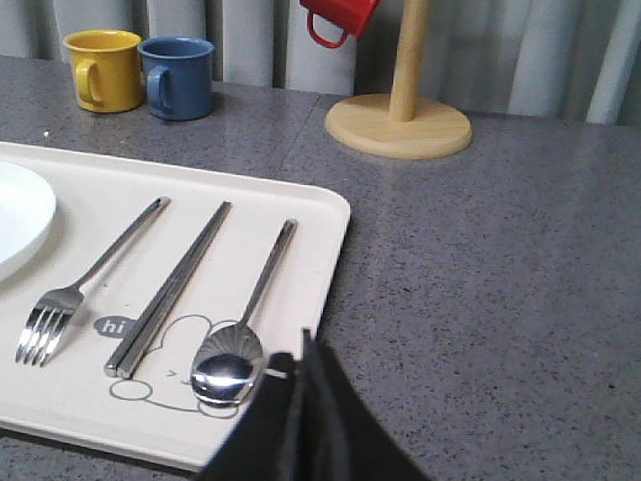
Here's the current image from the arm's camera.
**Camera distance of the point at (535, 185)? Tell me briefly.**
Close to 541 mm.

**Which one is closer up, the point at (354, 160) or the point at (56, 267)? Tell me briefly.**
Looks like the point at (56, 267).

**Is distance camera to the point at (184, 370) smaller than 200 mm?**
nope

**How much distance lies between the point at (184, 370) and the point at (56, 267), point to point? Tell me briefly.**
It comes to 131 mm.

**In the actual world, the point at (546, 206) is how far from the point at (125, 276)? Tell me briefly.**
roughly 338 mm

